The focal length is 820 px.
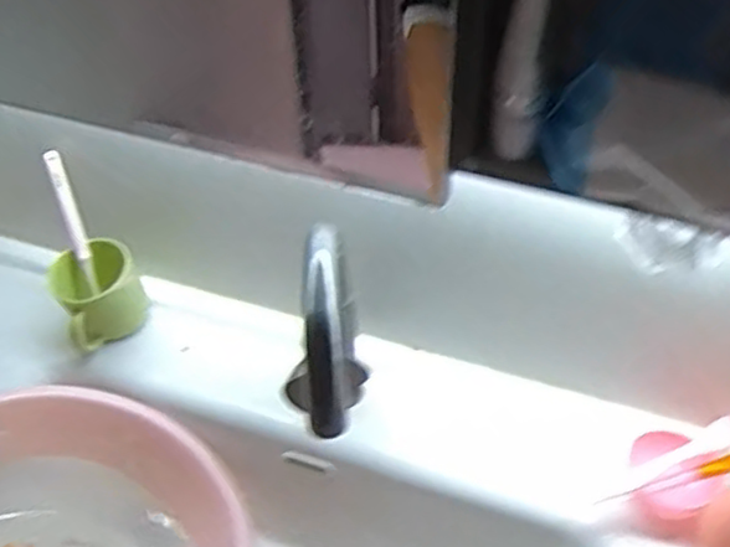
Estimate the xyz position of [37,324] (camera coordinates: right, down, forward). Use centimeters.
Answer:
(-34.4, 5.4, 87.5)

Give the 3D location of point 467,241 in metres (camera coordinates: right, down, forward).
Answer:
(0.091, -0.028, 0.727)

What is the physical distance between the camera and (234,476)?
80.4 centimetres

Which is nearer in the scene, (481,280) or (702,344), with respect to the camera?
(702,344)

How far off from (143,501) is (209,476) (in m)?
0.068

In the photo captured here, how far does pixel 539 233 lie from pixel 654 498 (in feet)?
0.780

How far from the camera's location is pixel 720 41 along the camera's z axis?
1.438 ft

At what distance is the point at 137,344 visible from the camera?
0.870m

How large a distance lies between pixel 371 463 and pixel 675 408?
0.923 feet

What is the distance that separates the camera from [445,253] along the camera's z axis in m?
0.745

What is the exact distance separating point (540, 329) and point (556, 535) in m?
0.187

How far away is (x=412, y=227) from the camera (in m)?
0.731

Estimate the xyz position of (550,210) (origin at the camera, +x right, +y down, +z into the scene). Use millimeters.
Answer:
(151, -51, 661)

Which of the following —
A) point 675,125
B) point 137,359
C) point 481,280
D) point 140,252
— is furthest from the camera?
point 140,252

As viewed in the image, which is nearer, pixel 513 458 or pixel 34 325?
pixel 513 458

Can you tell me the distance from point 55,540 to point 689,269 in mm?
629

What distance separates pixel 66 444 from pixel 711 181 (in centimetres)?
62.5

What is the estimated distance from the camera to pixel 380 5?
1.773m

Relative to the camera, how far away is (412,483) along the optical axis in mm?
750

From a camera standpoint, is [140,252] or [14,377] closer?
[14,377]

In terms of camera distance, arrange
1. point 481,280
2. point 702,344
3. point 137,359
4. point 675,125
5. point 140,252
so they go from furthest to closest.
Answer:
point 140,252, point 137,359, point 481,280, point 702,344, point 675,125

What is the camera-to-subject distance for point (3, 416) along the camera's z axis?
76.7cm

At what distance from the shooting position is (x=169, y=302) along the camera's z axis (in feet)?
2.959
